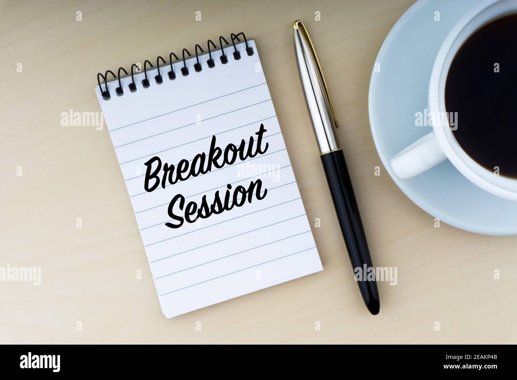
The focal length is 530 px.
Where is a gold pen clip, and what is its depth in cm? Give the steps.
Location: (311, 46)
Edge pixels: (299, 20), (338, 126)
Apparent span = √((338 − 299)² + (126 − 20)²) = 113 px
Physical span ≈ 5.1 cm
Depth = focal length × physical span ÷ apparent span = 530 × 5.1 ÷ 113 = 23.9 cm
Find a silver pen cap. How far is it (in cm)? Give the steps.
Location: (315, 91)
Edge pixels: (298, 20), (331, 151)
Apparent span = √((331 − 298)² + (151 − 20)²) = 135 px
Physical span ≈ 6.0 cm
Depth = focal length × physical span ÷ apparent span = 530 × 6.0 ÷ 135 = 23.6 cm
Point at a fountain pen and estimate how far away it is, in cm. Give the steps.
Location: (334, 165)
Edge pixels: (297, 20), (376, 314)
Apparent span = √((376 − 297)² + (314 − 20)²) = 304 px
Physical span ≈ 13.6 cm
Depth = focal length × physical span ÷ apparent span = 530 × 13.6 ÷ 304 = 23.7 cm
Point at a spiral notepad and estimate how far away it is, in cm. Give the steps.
Location: (208, 173)
Edge pixels: (170, 53), (243, 293)
Apparent span = √((243 − 170)² + (293 − 53)²) = 251 px
Physical span ≈ 11.5 cm
Depth = focal length × physical span ÷ apparent span = 530 × 11.5 ÷ 251 = 24.3 cm
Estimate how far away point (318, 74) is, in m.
0.238
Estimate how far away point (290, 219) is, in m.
0.242
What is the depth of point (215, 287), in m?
0.243
